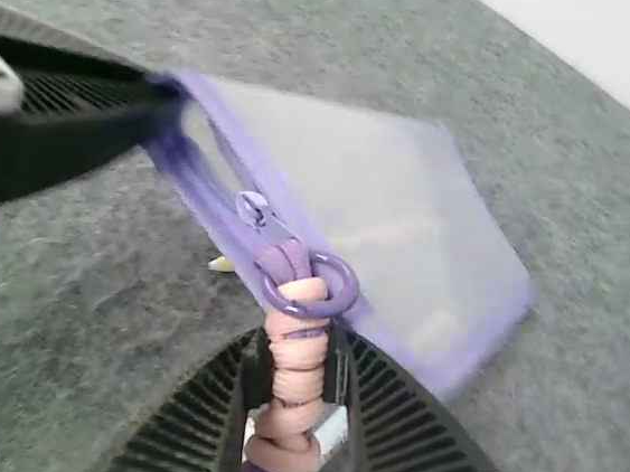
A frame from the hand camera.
From the lens, the surface at [563, 364] is about 11.1 inches away.
Measured in 3D, the distance from the surface at [369, 399] to the surface at [13, 356] is 7.6 inches.
The z-distance from the camera to the surface at [168, 140] is 6.4 inches.
Seen from the camera, the surface at [33, 454] lies at a depth of 8.3 inches.
From the viewpoint, the surface at [191, 253] is farther than the surface at [13, 356] by approximately 1.6 inches.
Taking depth into account, the surface at [357, 73] and the surface at [563, 364] are 9.3 inches apart.
The Euclidean distance from the surface at [33, 454] to the surface at [191, 253] measures 4.4 inches.
The distance from the camera to the surface at [369, 399] is 3.9 inches.
